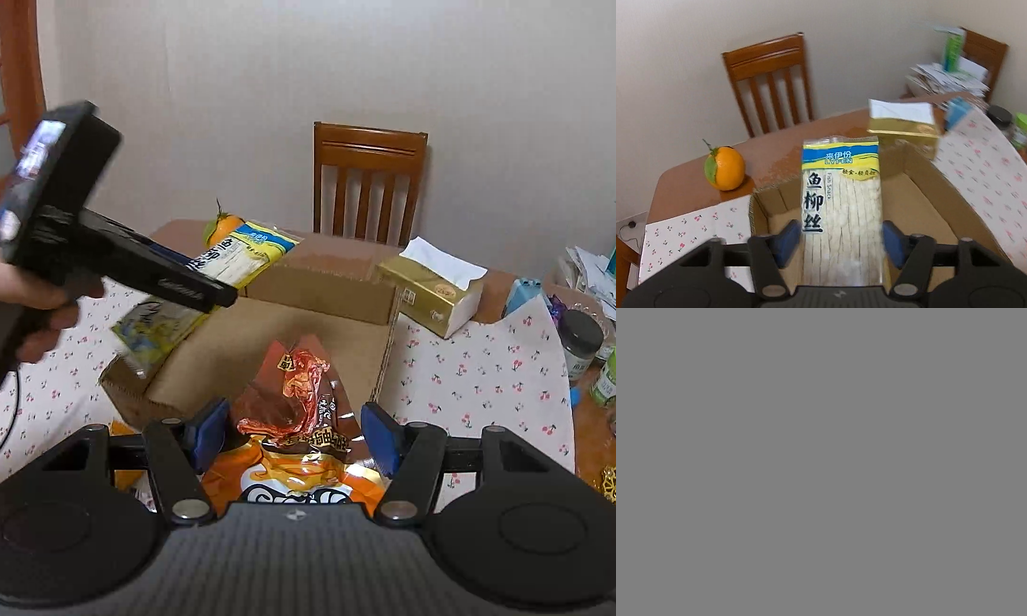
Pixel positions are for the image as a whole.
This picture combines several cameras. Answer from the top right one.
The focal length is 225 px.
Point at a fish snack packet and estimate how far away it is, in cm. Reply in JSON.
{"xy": [842, 198], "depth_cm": 15.9}
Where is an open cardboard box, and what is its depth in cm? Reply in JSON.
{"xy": [926, 207], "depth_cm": 31.8}
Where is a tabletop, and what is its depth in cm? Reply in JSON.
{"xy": [992, 180], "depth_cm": 35.5}
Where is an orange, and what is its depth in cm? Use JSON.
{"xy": [724, 168], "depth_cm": 35.1}
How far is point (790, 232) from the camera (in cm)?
12.2
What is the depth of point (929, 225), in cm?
29.4
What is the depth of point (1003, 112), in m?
0.39
